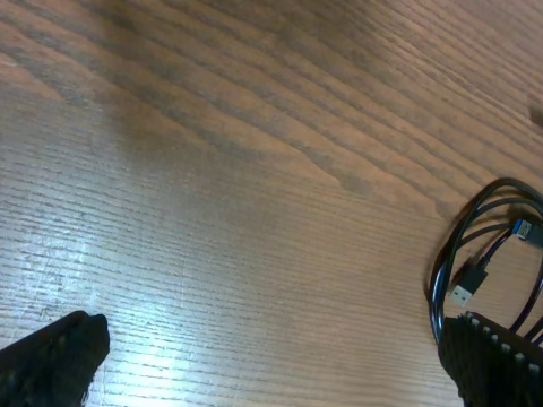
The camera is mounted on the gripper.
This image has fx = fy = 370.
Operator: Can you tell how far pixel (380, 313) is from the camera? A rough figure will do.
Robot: ~27 centimeters.
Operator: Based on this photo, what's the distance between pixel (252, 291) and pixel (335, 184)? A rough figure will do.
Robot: ~9 centimeters.
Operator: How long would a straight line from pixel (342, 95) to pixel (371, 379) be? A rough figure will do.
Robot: ~21 centimeters.
